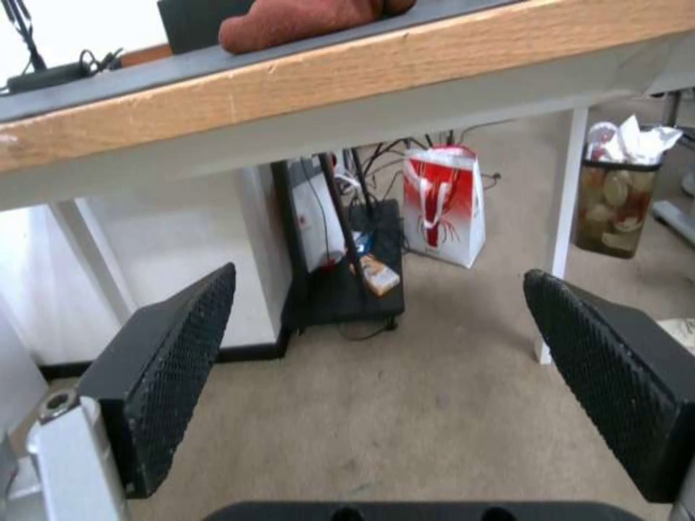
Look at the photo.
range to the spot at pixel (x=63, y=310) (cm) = 121.0
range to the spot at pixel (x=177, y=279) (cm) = 113.0
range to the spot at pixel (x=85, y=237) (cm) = 104.3
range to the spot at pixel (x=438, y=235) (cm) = 139.6
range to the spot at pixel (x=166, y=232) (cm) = 106.3
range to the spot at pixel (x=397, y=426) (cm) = 91.8
